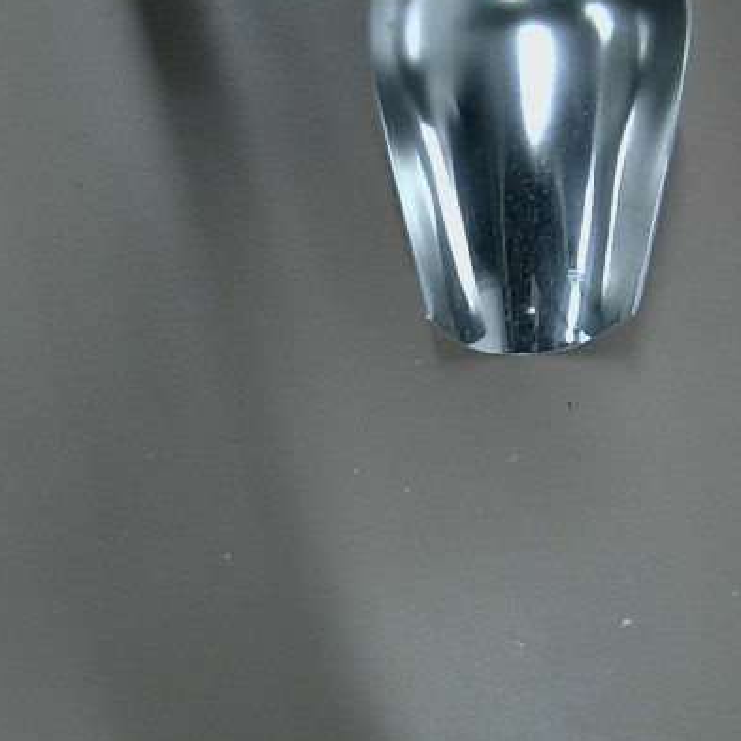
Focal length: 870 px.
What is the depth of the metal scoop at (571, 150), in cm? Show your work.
True size ≈ 9.1 cm
Opposite edges: (389, 150), (670, 150)
Size in pixels = 670 - 389 = 281 px
Depth = focal length · true size / size in pixels = 870 · 9.1 / 281 = 28.2 cm
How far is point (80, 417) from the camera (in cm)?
30.4
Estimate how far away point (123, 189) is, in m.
0.301
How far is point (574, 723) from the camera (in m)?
0.309
